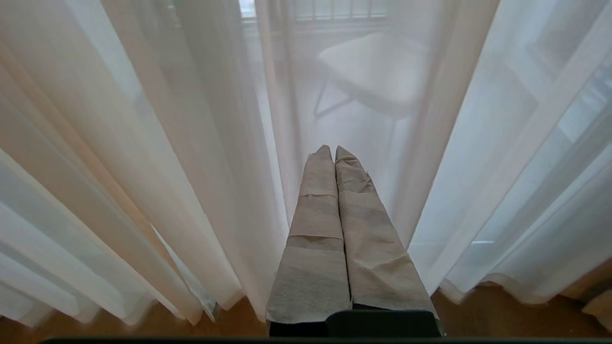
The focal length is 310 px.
The spot at <391, 192> sits 24 inches from the camera.
Looking through the camera, the spot at <518, 322> is about 41 inches away.
Going straight from the spot at <518, 322> to the spot at <453, 307> covers 8 inches.
Between the spot at <554, 306> and the spot at <391, 192>, the distance is 36 inches.
